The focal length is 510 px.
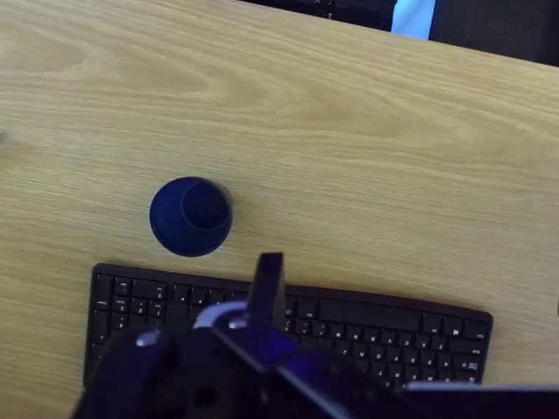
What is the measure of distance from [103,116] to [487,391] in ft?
1.737

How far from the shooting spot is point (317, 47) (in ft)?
1.758

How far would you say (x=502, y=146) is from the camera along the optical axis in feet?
1.794

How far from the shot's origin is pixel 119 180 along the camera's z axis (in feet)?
1.860

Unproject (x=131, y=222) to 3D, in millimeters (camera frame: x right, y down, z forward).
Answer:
(-158, 14, 574)

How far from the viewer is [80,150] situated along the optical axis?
0.563 m

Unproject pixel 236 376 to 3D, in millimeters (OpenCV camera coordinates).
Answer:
(-9, 36, 112)

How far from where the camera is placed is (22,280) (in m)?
0.590

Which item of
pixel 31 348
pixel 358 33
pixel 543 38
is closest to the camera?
pixel 358 33

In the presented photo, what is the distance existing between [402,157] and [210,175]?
21.0cm

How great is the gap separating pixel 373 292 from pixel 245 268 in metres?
0.148

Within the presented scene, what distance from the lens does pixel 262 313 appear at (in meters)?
0.124

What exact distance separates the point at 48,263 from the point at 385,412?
1.878 ft

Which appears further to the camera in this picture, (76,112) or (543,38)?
(543,38)

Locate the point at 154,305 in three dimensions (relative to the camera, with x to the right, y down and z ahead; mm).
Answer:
(-133, 104, 571)

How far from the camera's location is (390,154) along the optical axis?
0.552 meters

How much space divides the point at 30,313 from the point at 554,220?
596 mm

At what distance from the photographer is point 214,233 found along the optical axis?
1.725 ft

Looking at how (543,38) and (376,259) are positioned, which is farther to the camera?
(543,38)

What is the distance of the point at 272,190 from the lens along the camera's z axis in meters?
0.564

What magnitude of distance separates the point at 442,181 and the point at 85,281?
0.408m

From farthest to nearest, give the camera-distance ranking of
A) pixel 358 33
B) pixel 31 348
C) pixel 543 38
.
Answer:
1. pixel 543 38
2. pixel 31 348
3. pixel 358 33
